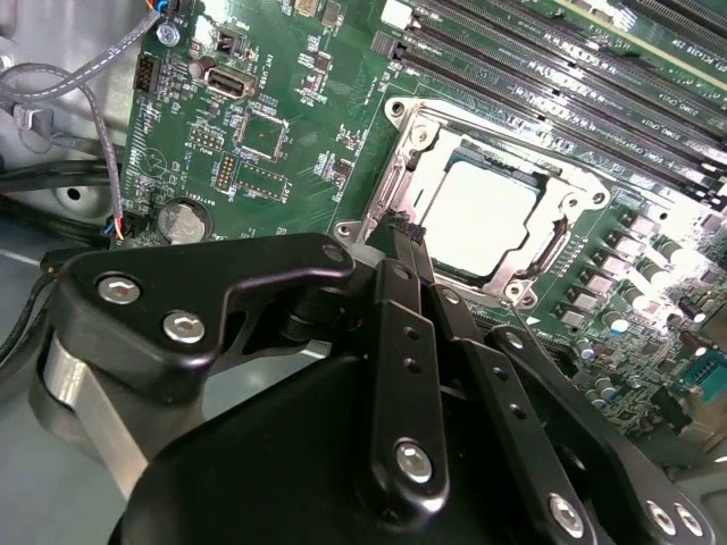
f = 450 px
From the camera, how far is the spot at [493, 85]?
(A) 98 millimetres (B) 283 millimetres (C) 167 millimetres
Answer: (C) 167 millimetres
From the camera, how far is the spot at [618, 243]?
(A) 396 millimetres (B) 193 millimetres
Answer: (B) 193 millimetres
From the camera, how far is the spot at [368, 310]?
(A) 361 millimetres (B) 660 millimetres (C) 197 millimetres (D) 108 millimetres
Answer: (D) 108 millimetres
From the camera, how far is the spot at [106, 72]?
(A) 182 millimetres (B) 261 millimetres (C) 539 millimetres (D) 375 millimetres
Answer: (A) 182 millimetres
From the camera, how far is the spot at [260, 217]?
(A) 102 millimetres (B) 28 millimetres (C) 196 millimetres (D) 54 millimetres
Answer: (C) 196 millimetres
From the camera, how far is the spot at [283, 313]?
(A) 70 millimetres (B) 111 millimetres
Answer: (B) 111 millimetres
